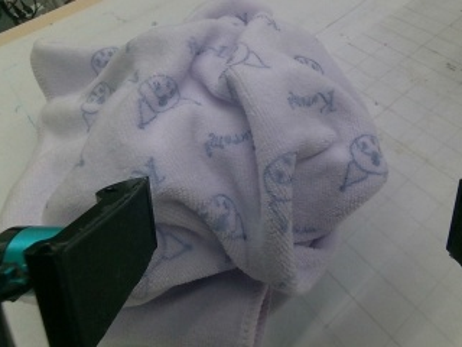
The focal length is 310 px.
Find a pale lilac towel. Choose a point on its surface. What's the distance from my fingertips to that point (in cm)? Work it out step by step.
Where the fingertips would meet: at (296, 194), depth ≈ 11.4 cm
Pale lilac towel: at (238, 136), depth ≈ 12.5 cm
Forward = object depth - fingertip depth = 12.5 - 11.4 = 1.1 cm
Right of the fingertips ≈ -2.2 cm
Down from the fingertips ≈ -2.2 cm
Distance = sqrt(forward^2 + right^2 + down^2) = sqrt(1.1^2 + (-2.2)^2 + (-2.2)^2) = 3.3 cm
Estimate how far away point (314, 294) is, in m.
0.17
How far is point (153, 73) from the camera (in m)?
0.13
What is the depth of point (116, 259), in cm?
7.3
